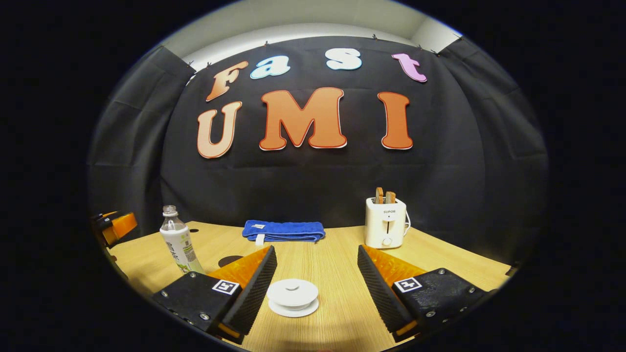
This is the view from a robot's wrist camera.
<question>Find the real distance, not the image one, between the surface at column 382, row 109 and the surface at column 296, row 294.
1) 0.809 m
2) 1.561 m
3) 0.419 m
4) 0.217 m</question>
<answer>1)</answer>
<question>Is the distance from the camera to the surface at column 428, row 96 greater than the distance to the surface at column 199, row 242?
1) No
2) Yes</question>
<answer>2)</answer>
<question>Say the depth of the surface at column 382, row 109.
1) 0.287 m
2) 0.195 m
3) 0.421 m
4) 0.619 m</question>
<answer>4)</answer>
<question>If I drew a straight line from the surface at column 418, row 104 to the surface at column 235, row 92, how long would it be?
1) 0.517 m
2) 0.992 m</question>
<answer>2)</answer>
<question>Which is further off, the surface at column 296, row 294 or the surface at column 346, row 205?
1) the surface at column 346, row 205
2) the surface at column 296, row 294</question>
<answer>1)</answer>
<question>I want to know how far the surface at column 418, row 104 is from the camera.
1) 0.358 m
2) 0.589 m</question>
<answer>2)</answer>
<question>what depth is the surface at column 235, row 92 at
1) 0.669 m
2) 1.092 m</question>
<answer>1)</answer>
